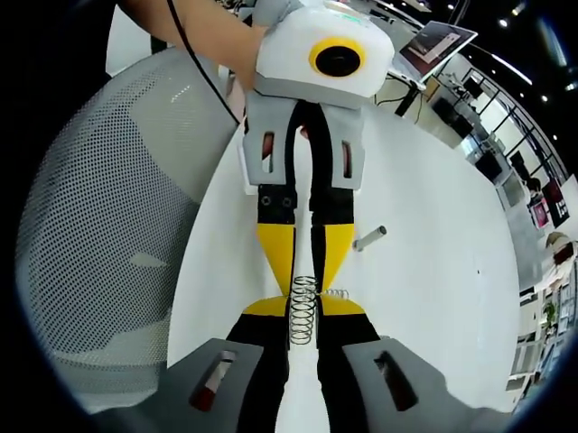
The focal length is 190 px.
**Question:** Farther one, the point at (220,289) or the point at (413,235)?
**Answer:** The point at (413,235).

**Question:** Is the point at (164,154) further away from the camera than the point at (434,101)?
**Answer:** Nope.

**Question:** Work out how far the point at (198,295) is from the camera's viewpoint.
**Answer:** Approx. 6.7 in.

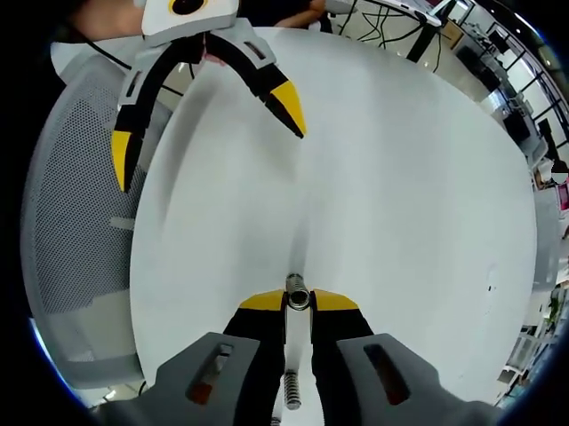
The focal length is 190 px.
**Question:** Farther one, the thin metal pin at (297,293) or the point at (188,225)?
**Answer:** The point at (188,225).

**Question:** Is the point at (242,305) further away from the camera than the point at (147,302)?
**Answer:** Nope.

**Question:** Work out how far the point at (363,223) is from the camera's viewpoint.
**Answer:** Approx. 7.4 in.

